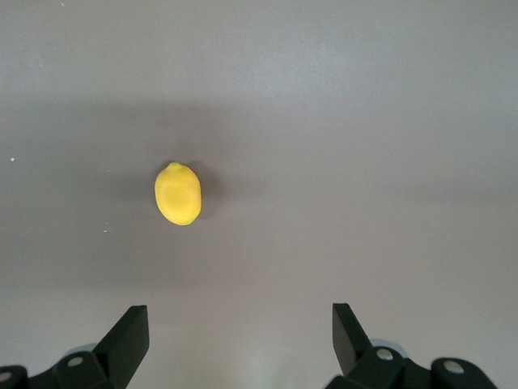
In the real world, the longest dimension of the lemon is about 86 millimetres.
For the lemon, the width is 59 millimetres.
